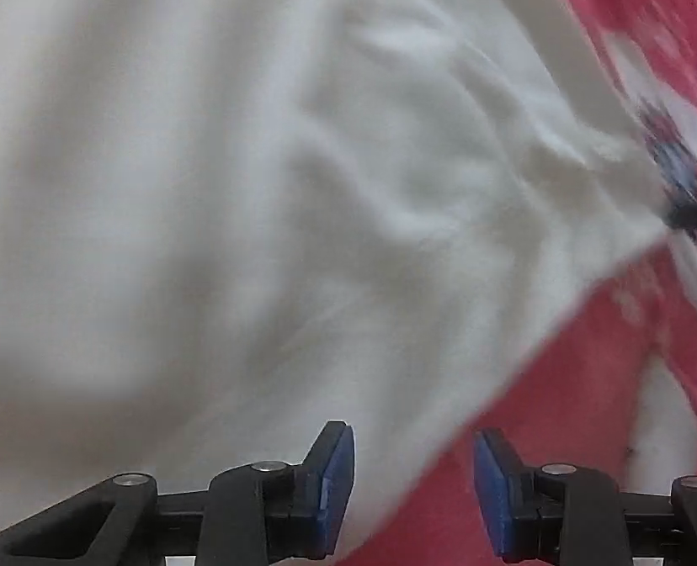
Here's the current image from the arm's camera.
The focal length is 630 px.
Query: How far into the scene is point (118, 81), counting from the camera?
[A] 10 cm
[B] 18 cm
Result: [B] 18 cm
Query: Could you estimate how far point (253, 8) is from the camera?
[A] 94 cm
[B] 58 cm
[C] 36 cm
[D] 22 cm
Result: [D] 22 cm
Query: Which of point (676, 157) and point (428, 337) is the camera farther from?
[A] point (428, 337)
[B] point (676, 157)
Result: [B] point (676, 157)
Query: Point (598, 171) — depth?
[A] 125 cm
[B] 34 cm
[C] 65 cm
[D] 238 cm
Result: [B] 34 cm
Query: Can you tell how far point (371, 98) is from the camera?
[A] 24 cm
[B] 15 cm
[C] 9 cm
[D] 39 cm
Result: [A] 24 cm
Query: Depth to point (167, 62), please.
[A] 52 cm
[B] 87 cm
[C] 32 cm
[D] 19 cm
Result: [D] 19 cm
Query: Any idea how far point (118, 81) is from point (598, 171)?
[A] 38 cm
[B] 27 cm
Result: [B] 27 cm
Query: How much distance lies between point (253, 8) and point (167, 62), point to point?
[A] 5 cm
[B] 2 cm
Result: [A] 5 cm
